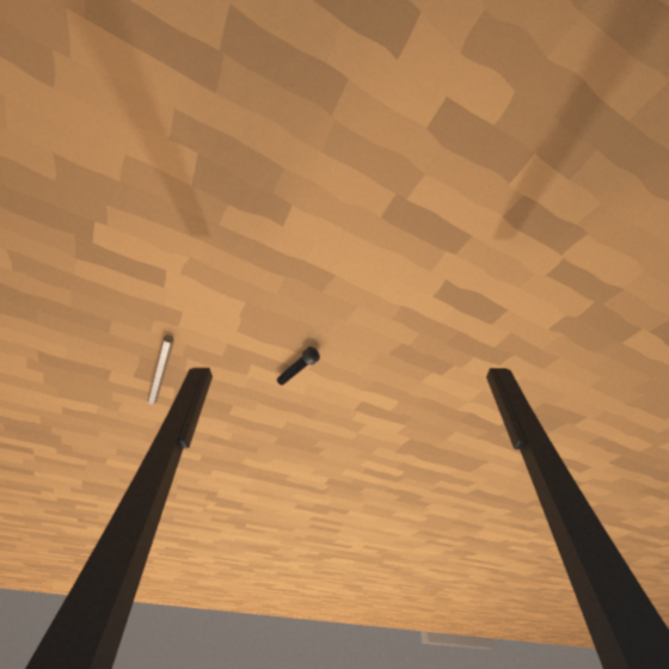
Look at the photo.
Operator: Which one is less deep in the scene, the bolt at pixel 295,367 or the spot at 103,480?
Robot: The bolt at pixel 295,367 sits closer.
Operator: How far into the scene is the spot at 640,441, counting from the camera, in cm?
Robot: I'd estimate 26.5cm.
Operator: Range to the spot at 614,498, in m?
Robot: Depth: 0.338m.
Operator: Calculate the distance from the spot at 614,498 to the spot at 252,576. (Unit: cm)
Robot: 49.9cm
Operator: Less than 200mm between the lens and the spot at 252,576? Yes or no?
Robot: No
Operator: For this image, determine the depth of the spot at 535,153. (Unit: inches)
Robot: I'd estimate 5.1in.
